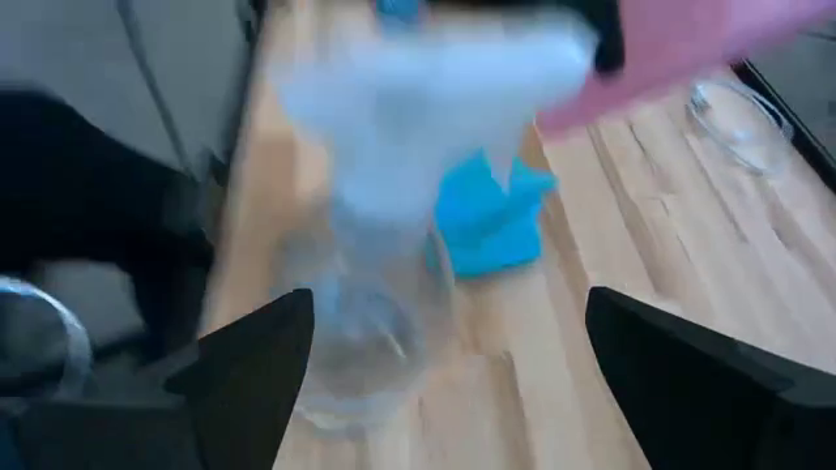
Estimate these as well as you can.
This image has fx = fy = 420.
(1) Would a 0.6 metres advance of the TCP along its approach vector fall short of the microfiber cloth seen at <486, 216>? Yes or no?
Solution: no
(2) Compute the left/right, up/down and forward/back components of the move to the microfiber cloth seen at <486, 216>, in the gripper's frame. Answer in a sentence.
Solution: It's 2.0 inches to the right, 2.5 inches down and 11.0 inches forward.
